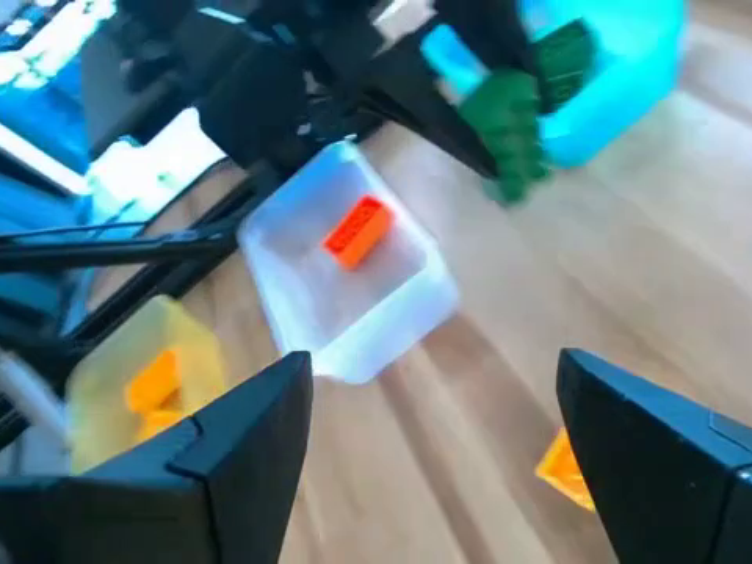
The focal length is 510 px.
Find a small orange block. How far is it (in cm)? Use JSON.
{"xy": [367, 224], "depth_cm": 44.1}
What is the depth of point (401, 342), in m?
0.375
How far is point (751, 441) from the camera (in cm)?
6.6
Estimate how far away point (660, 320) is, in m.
0.303
